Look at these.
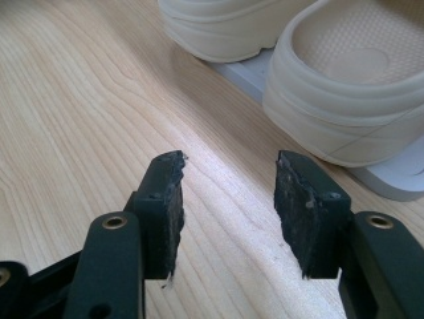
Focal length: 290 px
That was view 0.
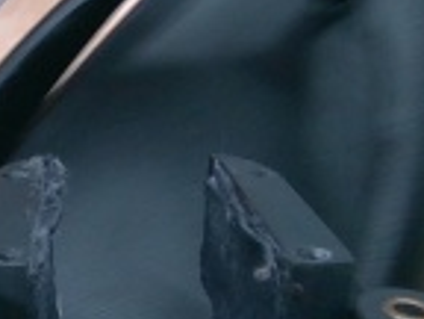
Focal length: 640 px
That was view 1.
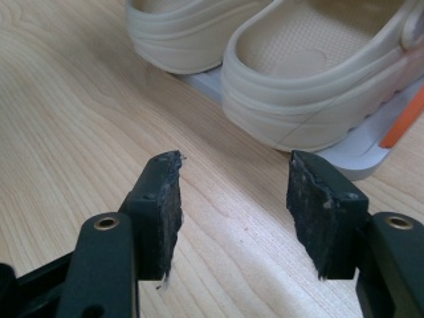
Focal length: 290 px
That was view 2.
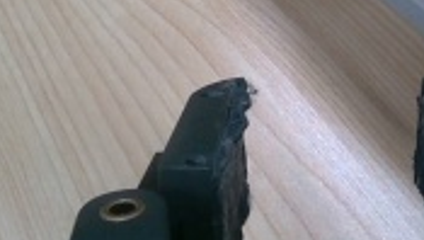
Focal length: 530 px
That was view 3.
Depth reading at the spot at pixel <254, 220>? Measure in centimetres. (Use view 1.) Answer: 9 centimetres
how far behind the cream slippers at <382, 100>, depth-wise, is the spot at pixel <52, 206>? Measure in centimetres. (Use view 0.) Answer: 6 centimetres
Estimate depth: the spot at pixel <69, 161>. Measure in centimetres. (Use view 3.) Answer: 20 centimetres
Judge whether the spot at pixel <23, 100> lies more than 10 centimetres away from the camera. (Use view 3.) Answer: Yes
